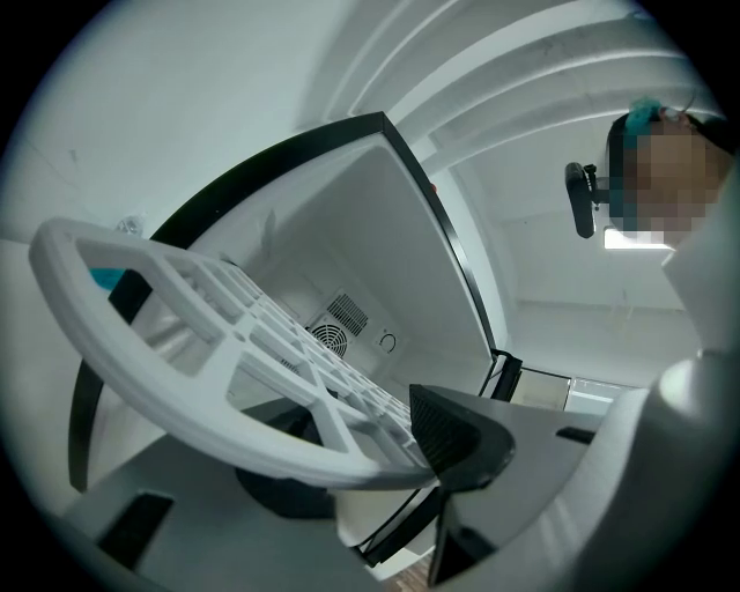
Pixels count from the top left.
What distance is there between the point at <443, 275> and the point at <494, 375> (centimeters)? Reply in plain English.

The real-world distance between the point at <443, 275> and the point at <494, 375> is approximately 22.9 centimetres.

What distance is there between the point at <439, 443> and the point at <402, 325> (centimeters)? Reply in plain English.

The real-world distance between the point at <439, 443> and the point at <402, 325> is approximately 32.0 centimetres.

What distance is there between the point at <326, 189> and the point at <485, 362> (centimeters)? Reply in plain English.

The real-world distance between the point at <326, 189> and the point at <485, 362> is approximately 35.3 centimetres.

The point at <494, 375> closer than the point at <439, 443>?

no

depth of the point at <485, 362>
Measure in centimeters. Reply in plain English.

The point at <485, 362> sits 27.4 centimetres from the camera.

